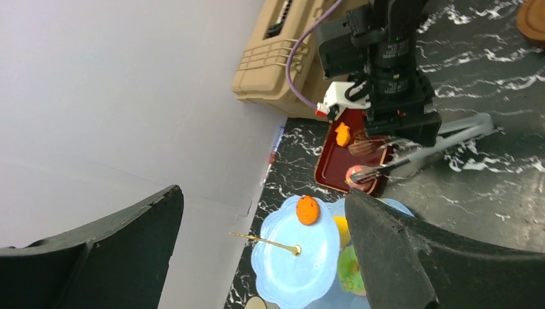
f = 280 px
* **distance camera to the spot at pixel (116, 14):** 62.9 cm
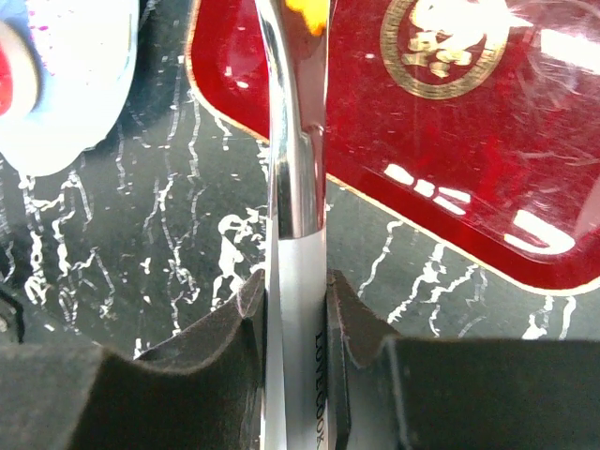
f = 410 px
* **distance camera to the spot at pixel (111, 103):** 25.9 cm
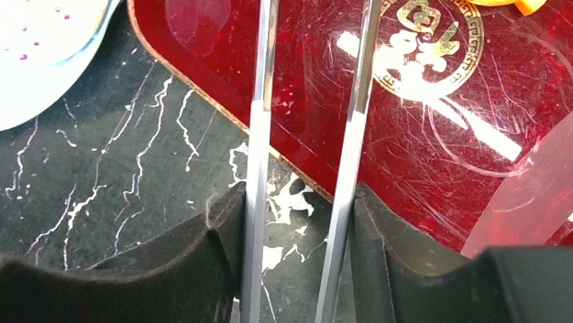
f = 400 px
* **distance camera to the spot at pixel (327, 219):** 20.2 cm
